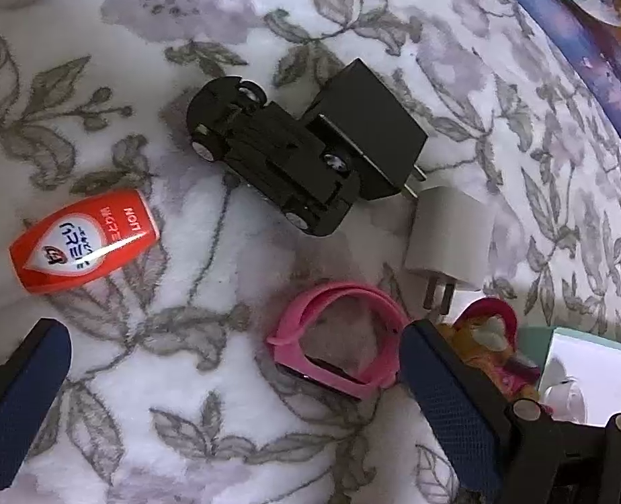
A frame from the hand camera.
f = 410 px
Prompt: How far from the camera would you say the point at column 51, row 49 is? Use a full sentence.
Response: The distance from the camera to the point at column 51, row 49 is 5.3 inches.

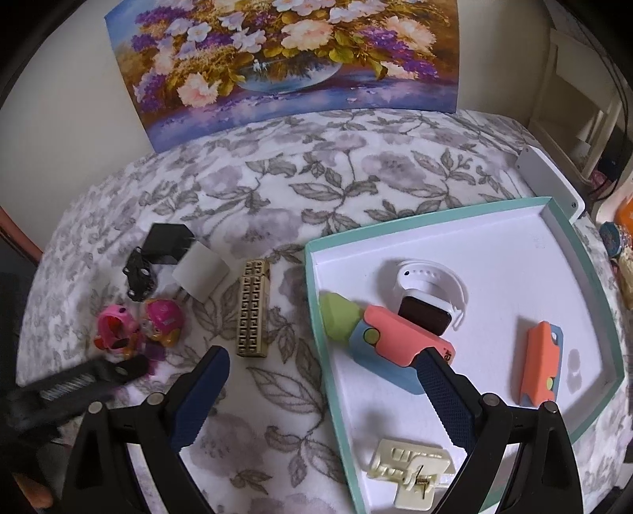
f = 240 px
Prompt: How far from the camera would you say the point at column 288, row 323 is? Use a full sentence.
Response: The distance from the camera to the point at column 288, row 323 is 7.3 inches.

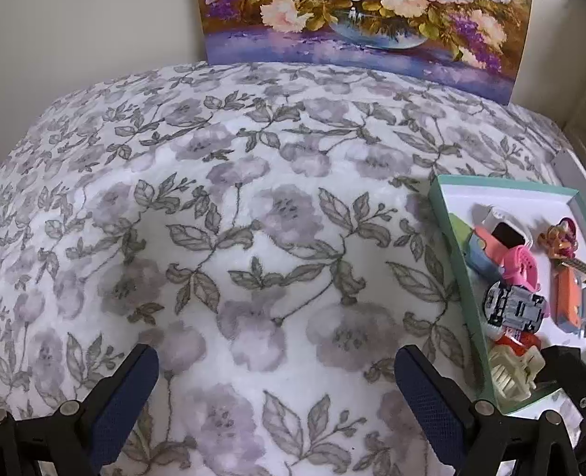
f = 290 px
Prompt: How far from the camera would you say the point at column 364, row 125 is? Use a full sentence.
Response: The distance from the camera to the point at column 364, row 125 is 13.6 inches.

